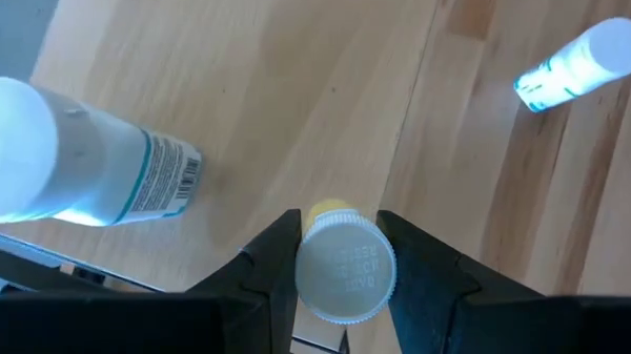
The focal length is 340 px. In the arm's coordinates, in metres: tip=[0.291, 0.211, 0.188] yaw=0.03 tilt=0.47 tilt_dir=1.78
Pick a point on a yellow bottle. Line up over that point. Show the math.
Yellow bottle: at (342, 265)
Where the gripper would land: (345, 227)
Gap right in the image ≈ 0.000 m
Gap up in the image ≈ -0.007 m
Image right, in the arm's axes = (cos(yaw), sin(yaw)) = (cos(0.03), sin(0.03)) = (1.000, 0.030)
Image up, in the arm's axes = (-sin(yaw), cos(yaw)) = (-0.030, 1.000)
Move = gap right × image right + gap up × image up = 0.000 × (1.000, 0.030) + (-0.007) × (-0.030, 1.000) = (0.000, -0.007) m
Target = tip + move = (0.291, 0.211) + (0.000, -0.007) = (0.291, 0.204) m
Length of the move = √(0.000² + (-0.007)²) = 0.007 m
Lined up before the move (within 0.02 m)? 0.007 < 0.02, so yes
